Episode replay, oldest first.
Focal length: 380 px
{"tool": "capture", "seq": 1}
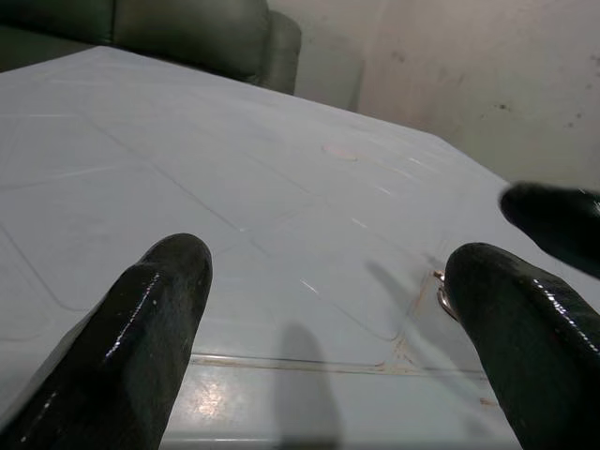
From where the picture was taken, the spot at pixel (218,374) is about 14 centimeters away.
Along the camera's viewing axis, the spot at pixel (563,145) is 84 centimeters out.
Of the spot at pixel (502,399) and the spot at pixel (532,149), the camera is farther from the spot at pixel (532,149).
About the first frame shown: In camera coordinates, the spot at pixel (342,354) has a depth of 17 centimeters.
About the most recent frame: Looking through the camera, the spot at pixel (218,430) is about 12 centimeters away.
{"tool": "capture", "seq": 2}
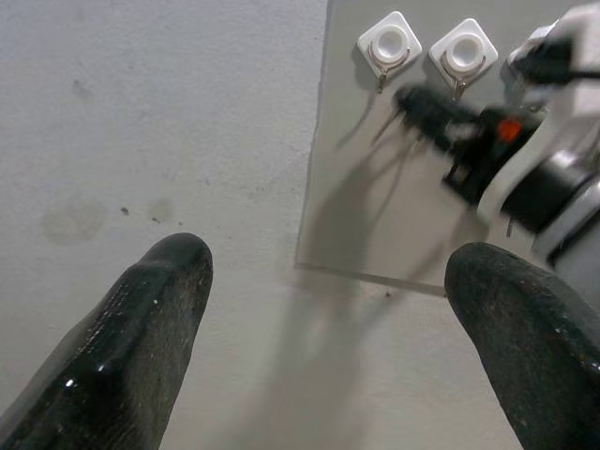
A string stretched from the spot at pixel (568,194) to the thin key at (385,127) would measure 17 centimeters.
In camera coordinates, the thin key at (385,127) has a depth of 33 centimeters.
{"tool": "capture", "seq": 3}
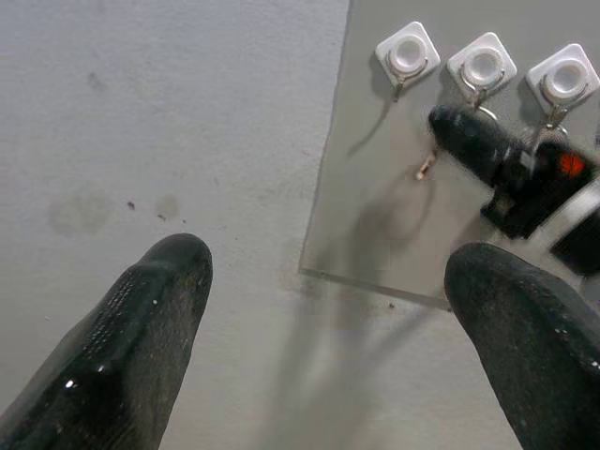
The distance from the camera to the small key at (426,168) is 33 centimeters.
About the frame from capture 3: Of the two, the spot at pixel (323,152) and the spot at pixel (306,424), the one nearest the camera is the spot at pixel (323,152).
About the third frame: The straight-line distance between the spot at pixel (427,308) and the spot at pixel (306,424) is 18 centimeters.
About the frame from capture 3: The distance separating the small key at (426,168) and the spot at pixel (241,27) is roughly 20 centimeters.
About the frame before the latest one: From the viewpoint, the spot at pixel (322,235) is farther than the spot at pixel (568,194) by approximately 16 centimeters.
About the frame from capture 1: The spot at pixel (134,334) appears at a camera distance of 6 centimeters.
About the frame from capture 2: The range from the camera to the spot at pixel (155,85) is 35 centimeters.
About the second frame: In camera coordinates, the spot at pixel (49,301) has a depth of 42 centimeters.
